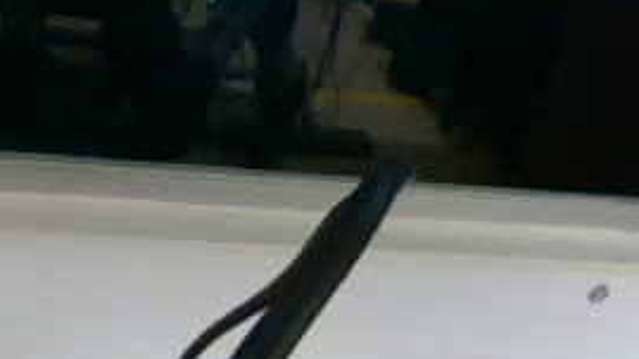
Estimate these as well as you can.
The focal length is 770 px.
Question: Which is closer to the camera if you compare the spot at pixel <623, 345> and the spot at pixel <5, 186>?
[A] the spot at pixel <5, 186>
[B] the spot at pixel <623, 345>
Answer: [A] the spot at pixel <5, 186>

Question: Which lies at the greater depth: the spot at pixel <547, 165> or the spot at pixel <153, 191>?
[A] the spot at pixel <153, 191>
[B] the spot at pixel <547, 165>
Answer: [B] the spot at pixel <547, 165>

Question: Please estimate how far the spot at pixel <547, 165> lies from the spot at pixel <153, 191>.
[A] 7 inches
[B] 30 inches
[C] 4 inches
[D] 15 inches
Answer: [D] 15 inches

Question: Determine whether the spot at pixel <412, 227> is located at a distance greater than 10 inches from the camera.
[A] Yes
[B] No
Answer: [A] Yes

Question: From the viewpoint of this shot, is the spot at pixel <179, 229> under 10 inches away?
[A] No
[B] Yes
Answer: [A] No

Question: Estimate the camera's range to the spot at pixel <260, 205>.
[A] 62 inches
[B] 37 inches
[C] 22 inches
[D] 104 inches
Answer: [C] 22 inches

